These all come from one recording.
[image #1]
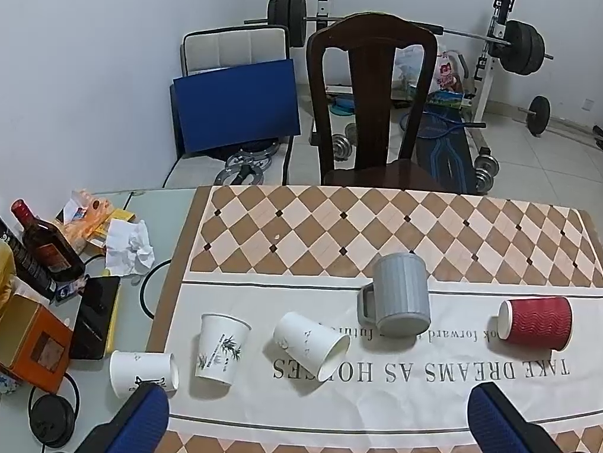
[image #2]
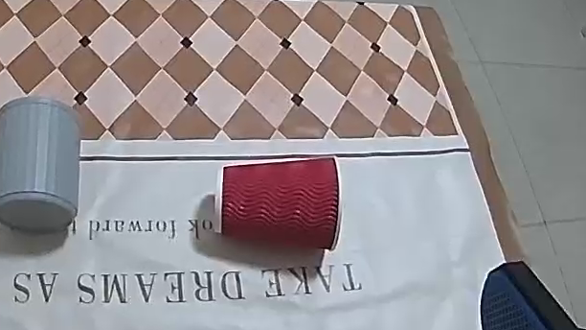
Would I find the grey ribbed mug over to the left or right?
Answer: left
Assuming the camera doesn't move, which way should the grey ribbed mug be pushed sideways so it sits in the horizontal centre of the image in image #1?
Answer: left
